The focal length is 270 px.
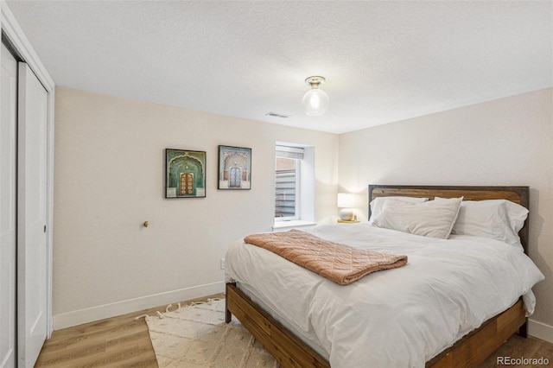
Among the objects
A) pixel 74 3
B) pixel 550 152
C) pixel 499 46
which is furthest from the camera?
pixel 550 152

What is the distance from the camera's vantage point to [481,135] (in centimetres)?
280

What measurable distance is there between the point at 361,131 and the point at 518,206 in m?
2.12

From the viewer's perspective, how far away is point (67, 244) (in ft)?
8.27

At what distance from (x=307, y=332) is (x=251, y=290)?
772 mm

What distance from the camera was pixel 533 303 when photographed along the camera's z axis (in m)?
2.21

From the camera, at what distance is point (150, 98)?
2.78 meters

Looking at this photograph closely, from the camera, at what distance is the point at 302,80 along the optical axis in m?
2.30

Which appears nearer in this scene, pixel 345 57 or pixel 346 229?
pixel 345 57

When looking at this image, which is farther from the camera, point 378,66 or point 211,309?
point 211,309

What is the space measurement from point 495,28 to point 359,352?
185cm

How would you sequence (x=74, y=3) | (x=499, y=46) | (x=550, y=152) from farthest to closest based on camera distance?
(x=550, y=152)
(x=499, y=46)
(x=74, y=3)

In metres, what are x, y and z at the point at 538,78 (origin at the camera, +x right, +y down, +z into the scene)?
(2.11, -0.85, 2.20)

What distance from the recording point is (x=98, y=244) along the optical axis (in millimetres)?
2654

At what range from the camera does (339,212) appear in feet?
14.7

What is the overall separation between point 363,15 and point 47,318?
3.26 meters

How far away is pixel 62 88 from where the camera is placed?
98.5 inches

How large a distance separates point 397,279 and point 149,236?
97.7 inches

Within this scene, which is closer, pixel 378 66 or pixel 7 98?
pixel 7 98

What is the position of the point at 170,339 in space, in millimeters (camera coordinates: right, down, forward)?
(-885, 1304, 2285)

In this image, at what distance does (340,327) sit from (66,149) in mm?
2740

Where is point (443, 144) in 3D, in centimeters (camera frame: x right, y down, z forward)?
(191, -45, 312)

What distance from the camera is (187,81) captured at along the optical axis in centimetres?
236
